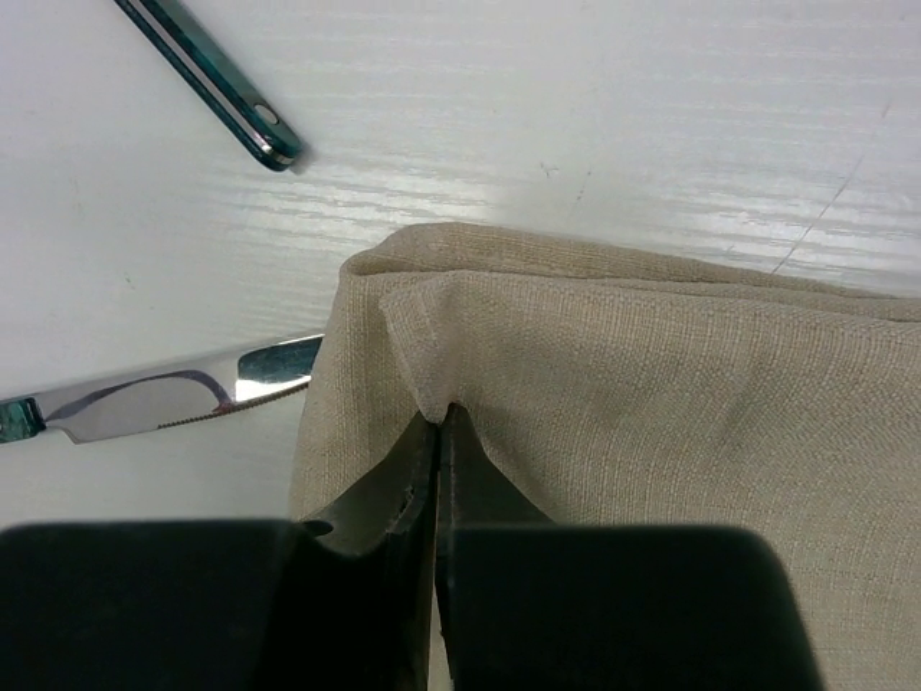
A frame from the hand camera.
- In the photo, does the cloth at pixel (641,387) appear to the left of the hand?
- No
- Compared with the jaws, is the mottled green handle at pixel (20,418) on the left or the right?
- Left
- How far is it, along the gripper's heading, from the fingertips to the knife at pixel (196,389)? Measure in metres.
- 0.016 metres
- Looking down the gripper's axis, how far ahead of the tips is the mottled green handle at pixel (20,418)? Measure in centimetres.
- 1.3 centimetres
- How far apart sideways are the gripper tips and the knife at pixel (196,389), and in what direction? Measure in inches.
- 2.8 inches left
